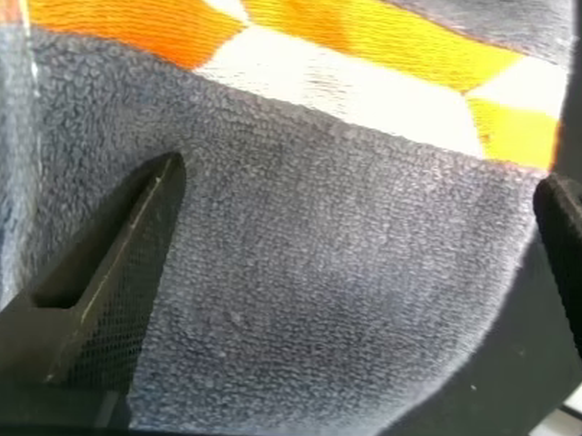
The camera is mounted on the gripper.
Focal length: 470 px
1. depth of point (568, 352) relative to point (470, 433), how much more
Reply in plain English.
Point (568, 352) is more remote from the camera than point (470, 433) by 5 cm.
2. Say the depth of point (494, 403). Reply in plain English.
From where the picture was taken, point (494, 403) is about 32 cm away.
3. What's the camera's distance to point (576, 363)? Reply in plain English.
The z-distance from the camera to point (576, 363) is 37 cm.
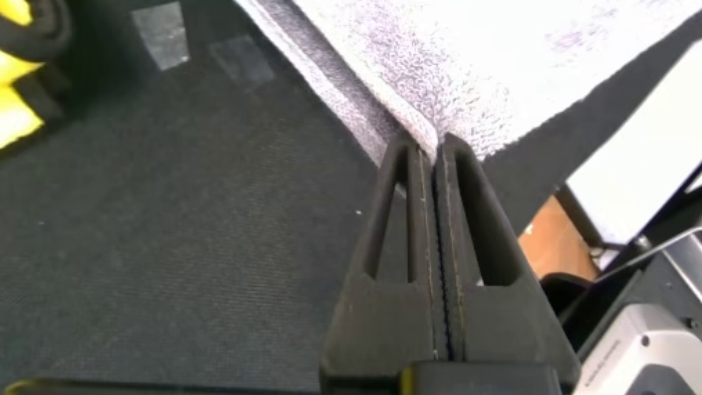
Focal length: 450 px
4. depth of point (615, 333) relative to point (420, 334), how much more
Reply in plain English.
Point (615, 333) is more remote from the camera than point (420, 334) by 22 cm.
5. Say the depth of point (259, 268). Reply in plain English.
From where the picture was taken, point (259, 268) is about 22 cm away.
6. What's the camera's distance to point (176, 300)? Reply in plain English.
The z-distance from the camera to point (176, 300) is 21 cm.
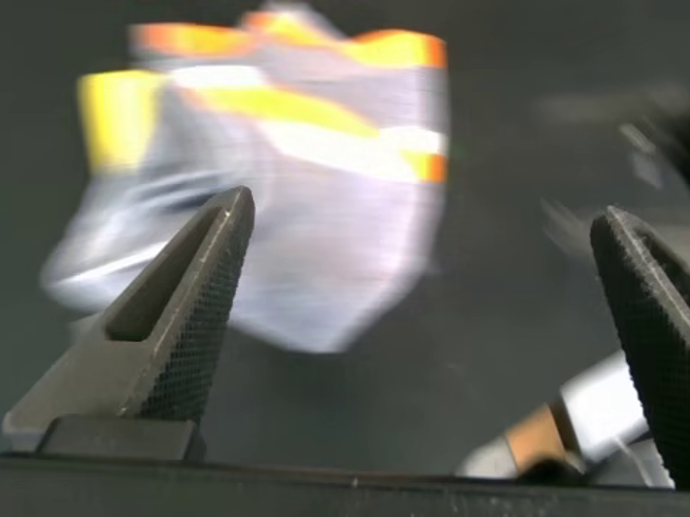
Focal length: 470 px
7. depth of point (636, 104) relative to point (98, 312), how much more
Reply in plain English.
Point (636, 104) is more remote from the camera than point (98, 312) by 21 cm.
8. Say the depth of point (213, 160). Reply in plain English.
From where the picture was taken, point (213, 160) is about 30 cm away.
9. What's the camera's distance to point (653, 52)? Reply in plain English.
The z-distance from the camera to point (653, 52) is 52 cm.
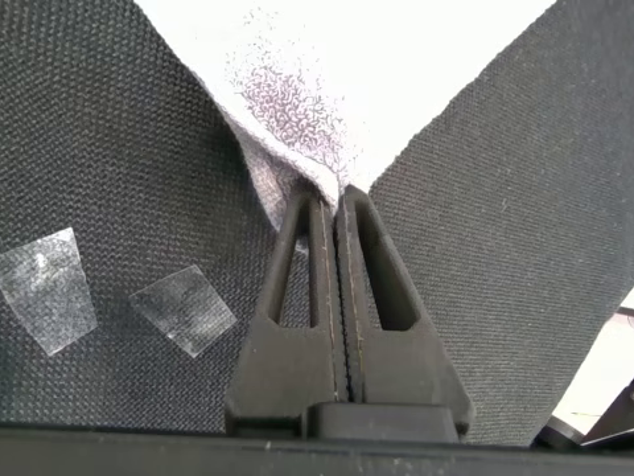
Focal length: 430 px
10. depth of point (338, 204) relative to point (68, 202), how much more
Reply in plain English.
Point (338, 204) is more remote from the camera than point (68, 202) by 2 cm.
11. Say the depth of point (161, 257). Reply in plain English.
From where the picture was taken, point (161, 257) is about 11 cm away.
12. What's the camera's distance to point (164, 352)? Reply in plain English.
The z-distance from the camera to point (164, 352) is 12 cm.
